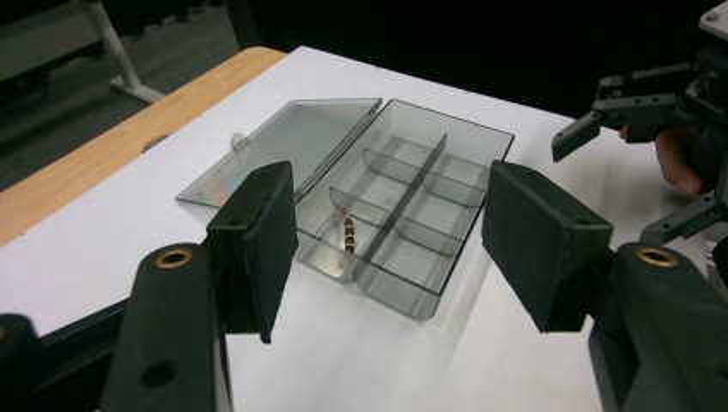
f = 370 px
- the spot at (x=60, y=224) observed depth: 322 millimetres
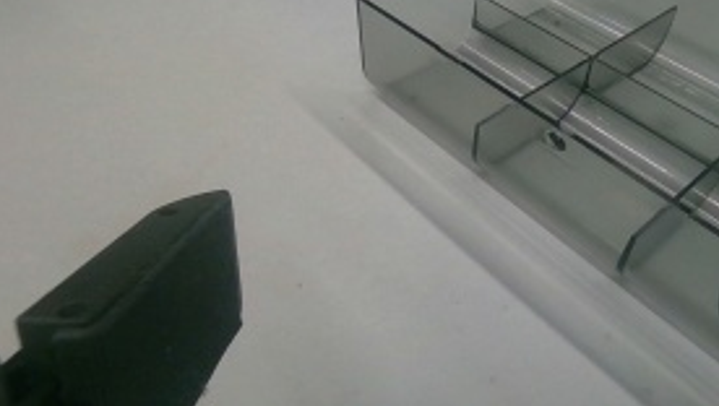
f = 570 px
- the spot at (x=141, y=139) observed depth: 215 millimetres
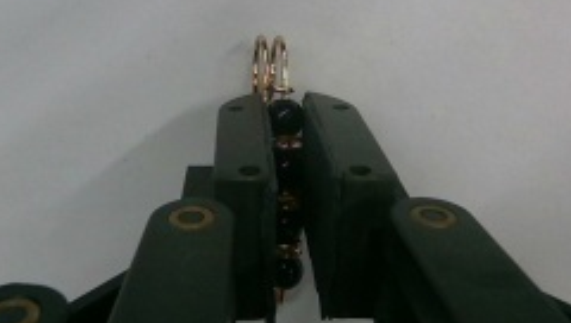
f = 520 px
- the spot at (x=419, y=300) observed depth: 67 millimetres
